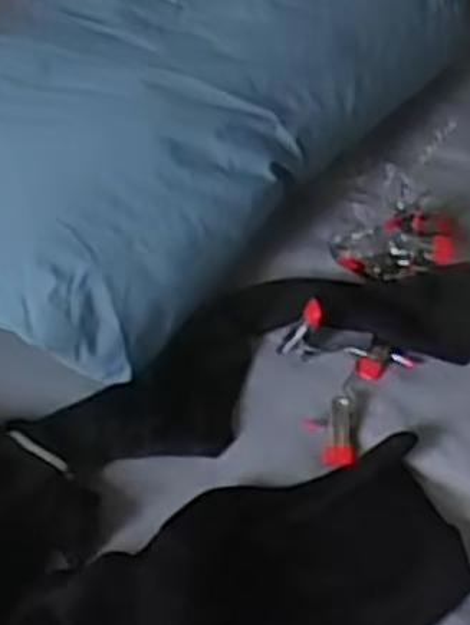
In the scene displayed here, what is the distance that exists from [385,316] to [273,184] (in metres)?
0.149

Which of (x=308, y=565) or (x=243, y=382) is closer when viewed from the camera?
(x=308, y=565)

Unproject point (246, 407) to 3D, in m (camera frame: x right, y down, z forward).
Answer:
(0.009, 0.077, 0.783)

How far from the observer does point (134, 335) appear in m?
0.781

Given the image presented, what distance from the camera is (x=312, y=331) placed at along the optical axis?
805 mm

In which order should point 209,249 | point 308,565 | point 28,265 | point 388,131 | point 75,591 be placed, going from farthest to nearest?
1. point 388,131
2. point 209,249
3. point 28,265
4. point 308,565
5. point 75,591

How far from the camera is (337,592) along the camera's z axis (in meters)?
0.646

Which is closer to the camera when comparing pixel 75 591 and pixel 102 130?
pixel 75 591

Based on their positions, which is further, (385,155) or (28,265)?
(385,155)

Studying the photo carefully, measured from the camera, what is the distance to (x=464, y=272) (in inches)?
34.54

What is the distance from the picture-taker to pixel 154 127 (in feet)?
2.563

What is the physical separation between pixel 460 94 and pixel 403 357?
1.201 feet

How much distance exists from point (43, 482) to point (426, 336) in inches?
13.53

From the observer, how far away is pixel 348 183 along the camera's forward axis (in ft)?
3.144

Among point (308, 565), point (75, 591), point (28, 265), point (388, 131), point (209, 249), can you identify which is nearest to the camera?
point (75, 591)

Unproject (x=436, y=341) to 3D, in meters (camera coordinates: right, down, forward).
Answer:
(0.174, 0.025, 0.830)

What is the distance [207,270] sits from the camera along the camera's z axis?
819mm

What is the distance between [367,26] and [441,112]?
0.149 meters

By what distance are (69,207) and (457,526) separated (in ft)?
1.241

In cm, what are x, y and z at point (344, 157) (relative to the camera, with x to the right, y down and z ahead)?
(10.5, -14.8, 94.2)

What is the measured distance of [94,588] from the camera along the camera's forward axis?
0.609m

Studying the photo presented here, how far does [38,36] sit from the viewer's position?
84.3cm

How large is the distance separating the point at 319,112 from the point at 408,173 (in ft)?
0.544
